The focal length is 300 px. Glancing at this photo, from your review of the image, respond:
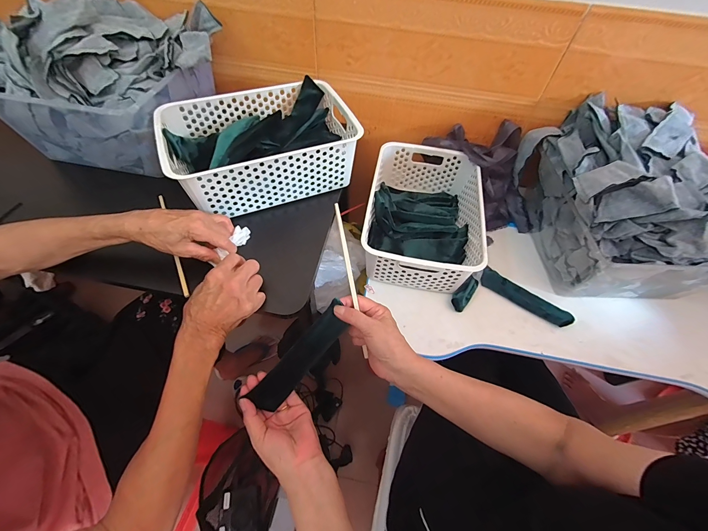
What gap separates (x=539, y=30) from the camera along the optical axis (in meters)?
0.525

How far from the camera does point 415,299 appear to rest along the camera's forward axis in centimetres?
56.4

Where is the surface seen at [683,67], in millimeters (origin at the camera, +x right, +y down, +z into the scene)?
(601, -362, 550)

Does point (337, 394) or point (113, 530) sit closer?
point (113, 530)

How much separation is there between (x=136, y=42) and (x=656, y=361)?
1.118 m

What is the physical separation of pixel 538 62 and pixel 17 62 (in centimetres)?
89.9

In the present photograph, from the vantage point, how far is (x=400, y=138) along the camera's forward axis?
71.9cm

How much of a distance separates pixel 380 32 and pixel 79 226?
59.0 centimetres

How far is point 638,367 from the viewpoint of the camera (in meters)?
0.549

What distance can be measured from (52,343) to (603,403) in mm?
1976

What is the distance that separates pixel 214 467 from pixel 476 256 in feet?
2.390

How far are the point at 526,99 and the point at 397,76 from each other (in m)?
0.267

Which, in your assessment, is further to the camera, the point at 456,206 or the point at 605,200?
the point at 456,206

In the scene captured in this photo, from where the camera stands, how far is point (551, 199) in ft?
1.966

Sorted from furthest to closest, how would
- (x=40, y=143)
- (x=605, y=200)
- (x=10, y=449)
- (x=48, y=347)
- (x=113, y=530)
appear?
1. (x=48, y=347)
2. (x=40, y=143)
3. (x=605, y=200)
4. (x=10, y=449)
5. (x=113, y=530)

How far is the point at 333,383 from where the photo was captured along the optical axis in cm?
107.3

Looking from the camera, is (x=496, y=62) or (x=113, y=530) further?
(x=496, y=62)

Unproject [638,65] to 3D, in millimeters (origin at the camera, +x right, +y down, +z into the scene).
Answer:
(523, -368, 554)

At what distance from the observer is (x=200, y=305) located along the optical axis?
38.8cm

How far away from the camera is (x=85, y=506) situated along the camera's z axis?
1.430 ft

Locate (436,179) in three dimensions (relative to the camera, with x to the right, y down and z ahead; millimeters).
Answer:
(192, -201, 704)

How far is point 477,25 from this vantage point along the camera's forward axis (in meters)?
0.533

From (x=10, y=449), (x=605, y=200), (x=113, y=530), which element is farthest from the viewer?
(x=605, y=200)
